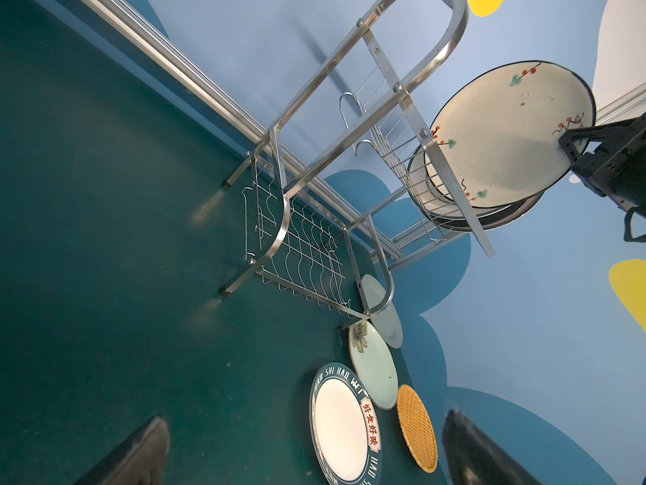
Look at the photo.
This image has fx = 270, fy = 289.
The camera depth at the spot at x=227, y=265 is 417 mm.
Looking through the camera, the cream plate near x=503, y=134 is about 418 mm away.
distance from the spot at x=486, y=397 to the cream plate near x=503, y=134 is roughly 621 mm
